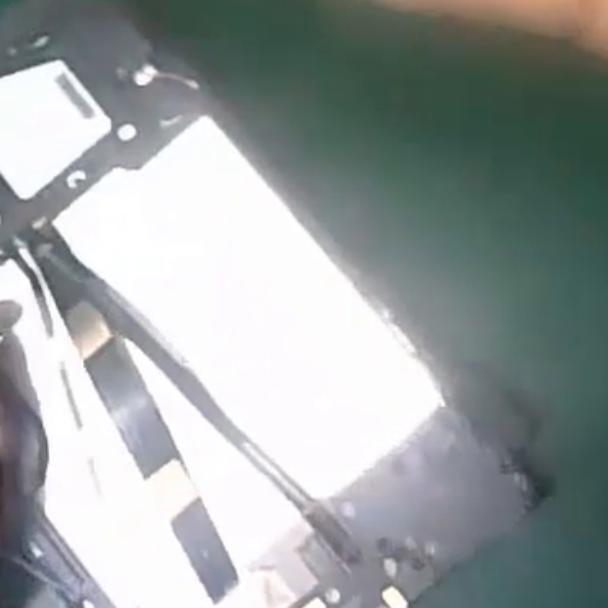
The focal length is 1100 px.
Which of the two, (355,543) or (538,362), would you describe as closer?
(355,543)

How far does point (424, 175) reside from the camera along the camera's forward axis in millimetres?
420

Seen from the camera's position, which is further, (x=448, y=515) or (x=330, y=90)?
(x=330, y=90)

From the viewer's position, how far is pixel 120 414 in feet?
1.232

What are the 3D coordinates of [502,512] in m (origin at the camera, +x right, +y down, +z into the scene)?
(0.065, 0.068, 0.355)

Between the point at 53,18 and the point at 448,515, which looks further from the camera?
the point at 53,18

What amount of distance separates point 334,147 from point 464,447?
13.2 cm

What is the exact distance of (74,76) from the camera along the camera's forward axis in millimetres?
396

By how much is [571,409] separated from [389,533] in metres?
0.092

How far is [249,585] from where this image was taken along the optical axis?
0.369 meters

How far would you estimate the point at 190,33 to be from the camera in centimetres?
40.9

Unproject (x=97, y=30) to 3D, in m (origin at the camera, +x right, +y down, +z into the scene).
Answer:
(-0.074, -0.098, 0.398)

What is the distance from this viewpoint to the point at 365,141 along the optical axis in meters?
0.422

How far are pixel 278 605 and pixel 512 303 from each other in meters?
0.144

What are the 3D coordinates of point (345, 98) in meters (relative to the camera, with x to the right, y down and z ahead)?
(0.016, -0.078, 0.418)

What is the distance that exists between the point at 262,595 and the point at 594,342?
15.2cm

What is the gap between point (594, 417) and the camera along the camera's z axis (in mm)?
402

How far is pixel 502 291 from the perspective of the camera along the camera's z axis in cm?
41.8

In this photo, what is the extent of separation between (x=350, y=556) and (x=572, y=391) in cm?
10.9

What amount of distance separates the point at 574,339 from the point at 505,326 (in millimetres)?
27

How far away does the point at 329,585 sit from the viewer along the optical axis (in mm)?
364
